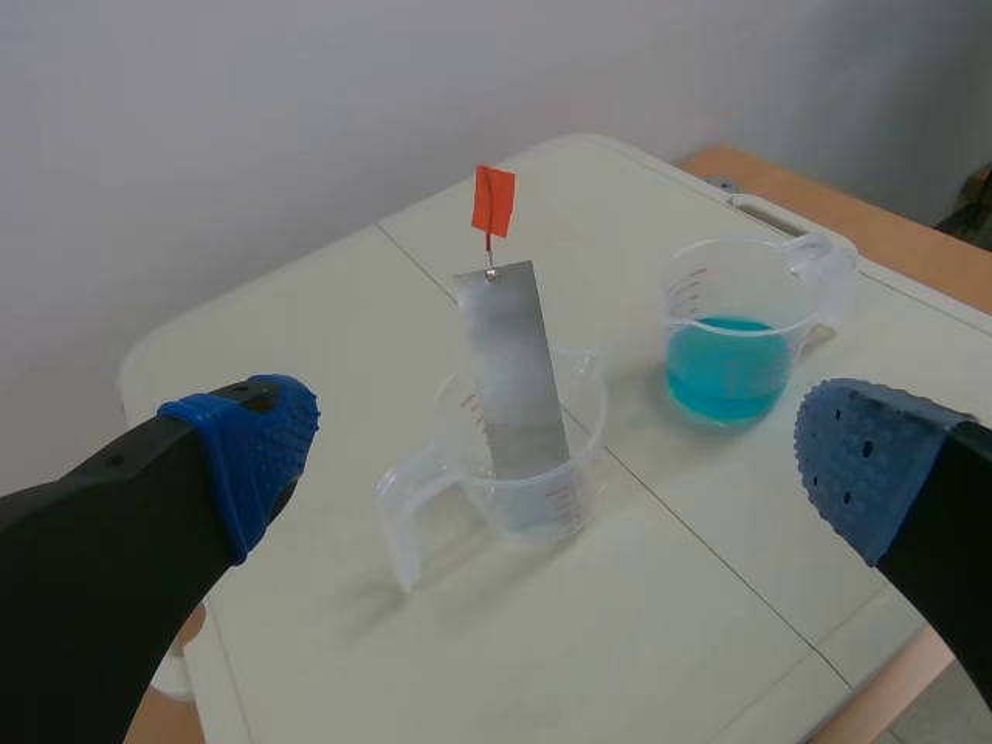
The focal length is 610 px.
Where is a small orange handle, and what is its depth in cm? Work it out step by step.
Location: (493, 200)
Edges: (490, 237), (496, 167)
Size in the image = √((496 − 490)² + (237 − 167)²) = 70 px
Actual size ≈ 3.5 cm
Distance from the camera = focal length × actual size ÷ size in the image = 610 × 3.5 ÷ 70 = 30.5 cm
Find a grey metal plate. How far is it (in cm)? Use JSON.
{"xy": [512, 389], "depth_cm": 34.7}
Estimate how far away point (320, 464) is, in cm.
42.9
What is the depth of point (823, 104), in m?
1.16
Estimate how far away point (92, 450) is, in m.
0.73
